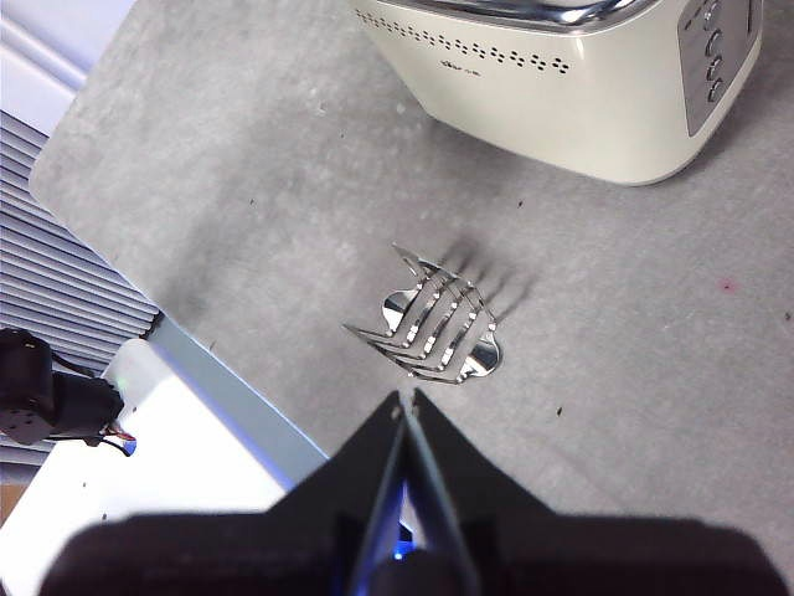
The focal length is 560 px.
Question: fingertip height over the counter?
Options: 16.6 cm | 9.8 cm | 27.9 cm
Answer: 27.9 cm

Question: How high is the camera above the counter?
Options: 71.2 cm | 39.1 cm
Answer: 39.1 cm

